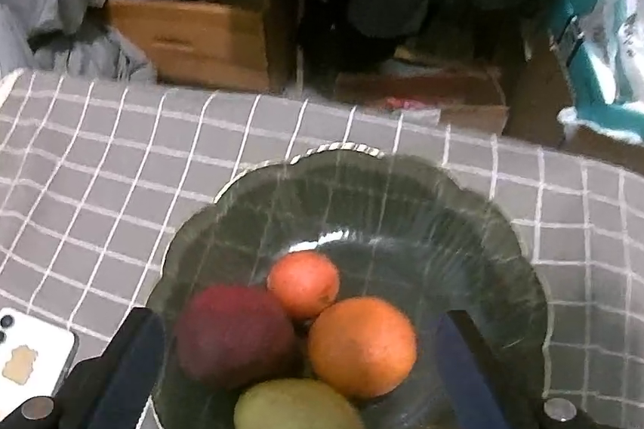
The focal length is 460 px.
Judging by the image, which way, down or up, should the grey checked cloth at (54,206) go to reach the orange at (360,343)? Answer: Down
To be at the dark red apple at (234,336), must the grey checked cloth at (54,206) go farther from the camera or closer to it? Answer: Closer
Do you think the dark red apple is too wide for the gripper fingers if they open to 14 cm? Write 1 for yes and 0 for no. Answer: 0
